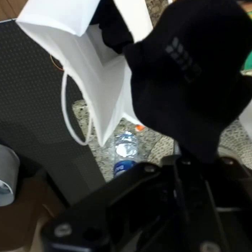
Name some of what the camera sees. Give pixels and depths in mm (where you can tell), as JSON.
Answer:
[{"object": "open bag", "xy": [102, 78], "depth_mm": 586}, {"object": "black sock", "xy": [195, 73]}]

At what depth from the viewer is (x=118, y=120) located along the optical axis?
1.432ft

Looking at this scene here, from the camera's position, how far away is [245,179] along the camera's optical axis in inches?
4.05

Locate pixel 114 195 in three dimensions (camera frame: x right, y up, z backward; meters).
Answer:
(-0.005, -0.027, -0.102)

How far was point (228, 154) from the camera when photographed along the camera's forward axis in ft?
2.33

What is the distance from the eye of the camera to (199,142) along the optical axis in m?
0.12

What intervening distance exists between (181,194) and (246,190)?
0.079 ft

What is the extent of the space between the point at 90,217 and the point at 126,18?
26.6 cm

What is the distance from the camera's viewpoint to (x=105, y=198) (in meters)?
0.10

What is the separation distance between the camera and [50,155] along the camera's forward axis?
6.797 feet

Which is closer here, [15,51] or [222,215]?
[222,215]

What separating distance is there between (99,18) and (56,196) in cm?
204.3

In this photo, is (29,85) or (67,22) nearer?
(67,22)

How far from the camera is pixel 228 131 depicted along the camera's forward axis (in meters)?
0.71

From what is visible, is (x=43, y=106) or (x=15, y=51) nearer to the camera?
(x=15, y=51)

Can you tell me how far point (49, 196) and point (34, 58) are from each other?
1182 mm

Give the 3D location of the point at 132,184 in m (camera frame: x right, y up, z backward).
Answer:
(0.003, -0.024, -0.109)

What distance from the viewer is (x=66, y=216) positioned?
9.3 cm
